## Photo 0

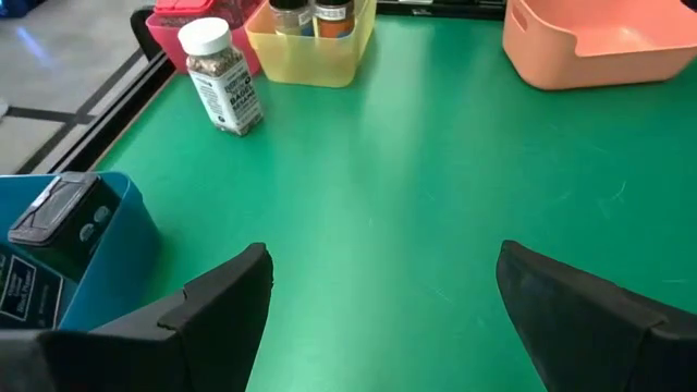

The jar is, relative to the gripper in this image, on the left.
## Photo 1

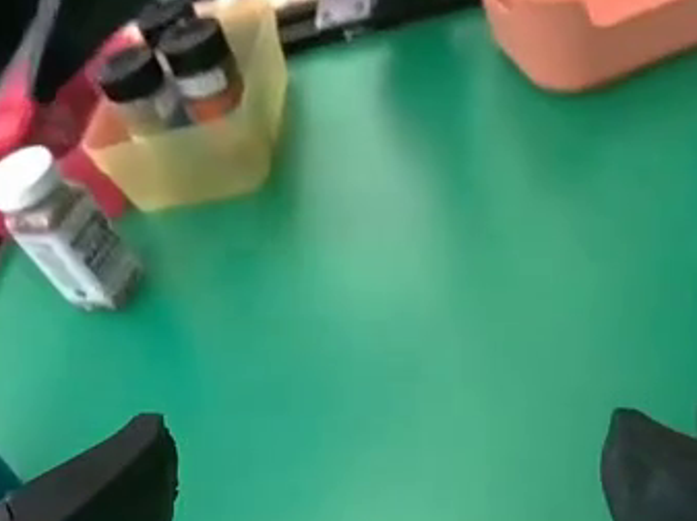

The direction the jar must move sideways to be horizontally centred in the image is right.
